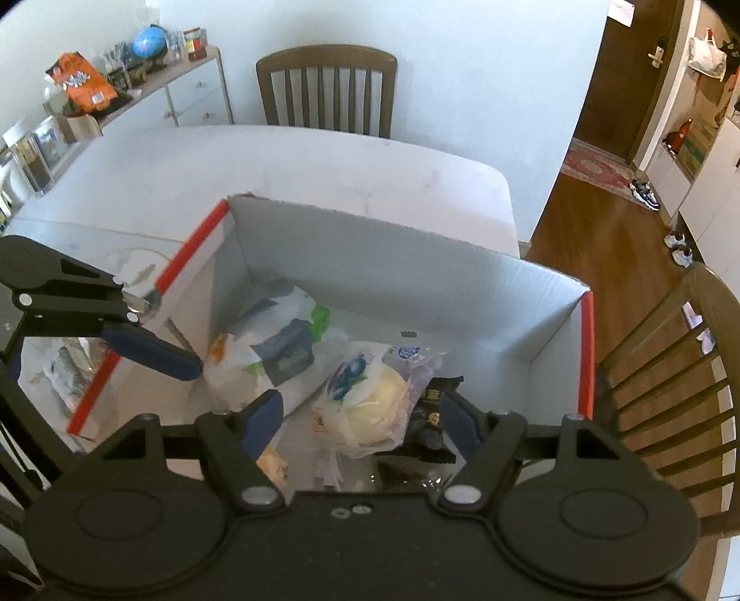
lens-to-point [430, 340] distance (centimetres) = 28.9
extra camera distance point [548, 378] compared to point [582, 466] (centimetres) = 16.8
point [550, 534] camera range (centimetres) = 4.1
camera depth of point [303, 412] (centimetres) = 24.7
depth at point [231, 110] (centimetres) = 113.6
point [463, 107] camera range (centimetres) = 91.1
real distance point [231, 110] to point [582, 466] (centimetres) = 148.4
